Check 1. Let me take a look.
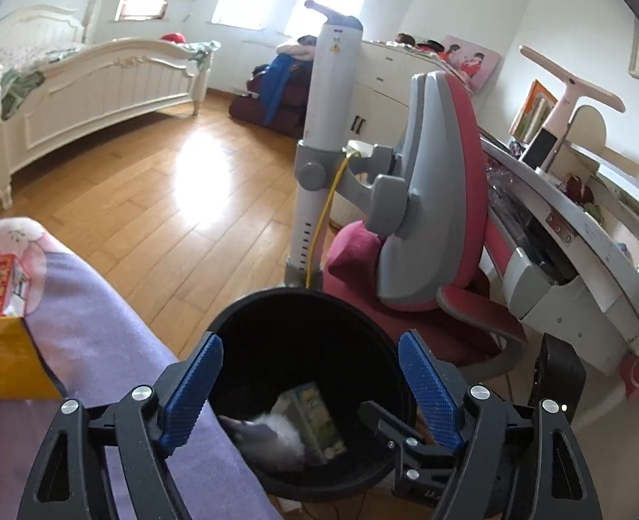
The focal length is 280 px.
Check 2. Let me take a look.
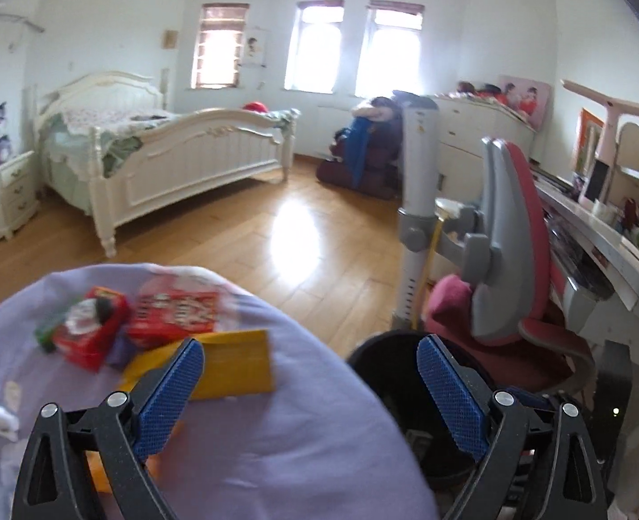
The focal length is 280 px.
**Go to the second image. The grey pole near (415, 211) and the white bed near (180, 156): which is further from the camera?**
white bed

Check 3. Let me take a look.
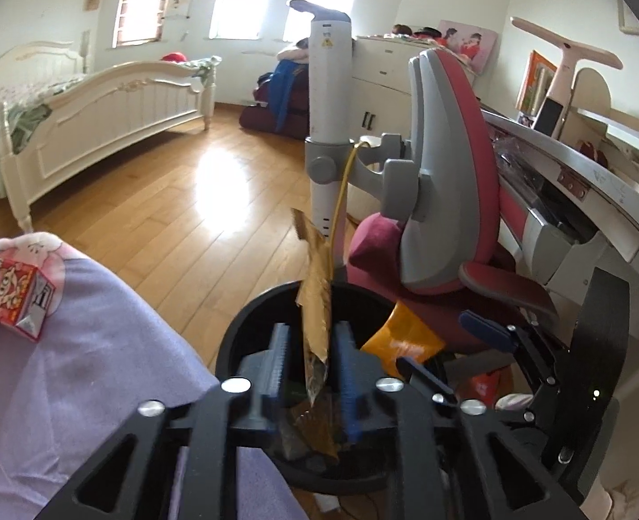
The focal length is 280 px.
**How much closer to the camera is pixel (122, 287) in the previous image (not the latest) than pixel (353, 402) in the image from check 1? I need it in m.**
0.148

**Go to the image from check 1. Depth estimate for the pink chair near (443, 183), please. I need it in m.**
0.318

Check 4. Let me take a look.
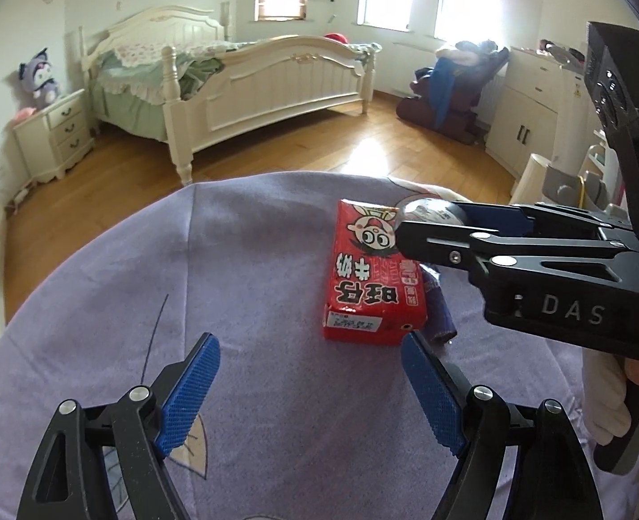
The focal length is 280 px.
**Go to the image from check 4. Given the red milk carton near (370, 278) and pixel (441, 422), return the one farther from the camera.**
red milk carton near (370, 278)

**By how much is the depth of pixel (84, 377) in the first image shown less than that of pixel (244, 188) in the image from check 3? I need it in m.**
1.324

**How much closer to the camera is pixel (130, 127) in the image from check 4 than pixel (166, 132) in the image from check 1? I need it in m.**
0.253

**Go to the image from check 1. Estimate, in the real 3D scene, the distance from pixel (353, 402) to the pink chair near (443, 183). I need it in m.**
0.346

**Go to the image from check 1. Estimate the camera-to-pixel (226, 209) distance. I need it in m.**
1.179

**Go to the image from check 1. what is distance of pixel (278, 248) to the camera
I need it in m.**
1.119

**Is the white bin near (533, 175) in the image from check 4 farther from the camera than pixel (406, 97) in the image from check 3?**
Nope

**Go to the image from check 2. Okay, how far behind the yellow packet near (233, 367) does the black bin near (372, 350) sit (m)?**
0.220

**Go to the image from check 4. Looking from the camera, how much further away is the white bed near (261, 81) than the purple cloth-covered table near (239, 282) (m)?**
1.092

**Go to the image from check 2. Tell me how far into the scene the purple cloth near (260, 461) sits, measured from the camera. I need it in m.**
0.146

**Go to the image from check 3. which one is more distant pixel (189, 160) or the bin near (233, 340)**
pixel (189, 160)

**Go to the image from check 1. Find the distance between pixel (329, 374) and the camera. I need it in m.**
0.433

